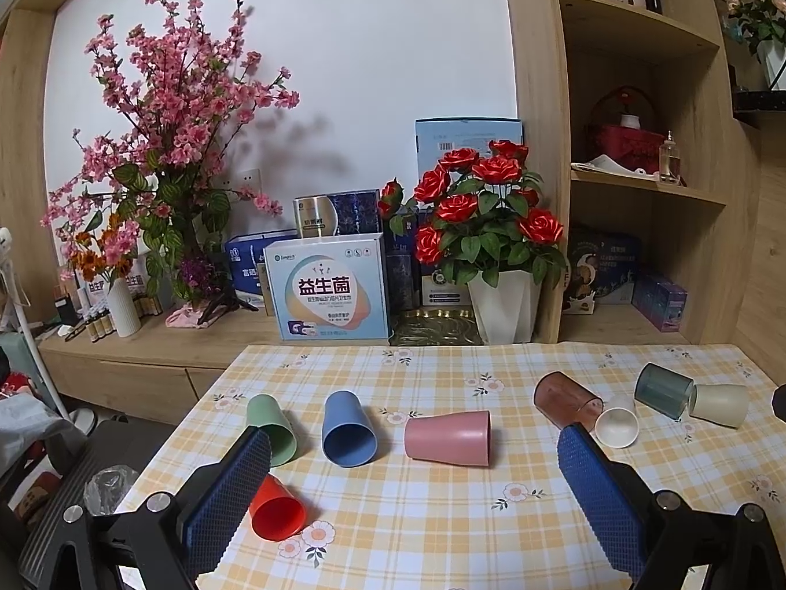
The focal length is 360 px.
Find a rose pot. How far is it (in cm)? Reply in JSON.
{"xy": [504, 305], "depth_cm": 68.1}
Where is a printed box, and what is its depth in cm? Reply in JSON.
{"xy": [334, 296], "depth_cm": 78.0}
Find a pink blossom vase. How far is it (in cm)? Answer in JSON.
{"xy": [125, 305], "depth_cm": 89.9}
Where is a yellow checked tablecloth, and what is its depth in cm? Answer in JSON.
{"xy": [415, 548], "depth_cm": 32.5}
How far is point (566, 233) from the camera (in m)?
0.589
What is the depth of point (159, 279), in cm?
93.6
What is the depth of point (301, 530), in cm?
34.4
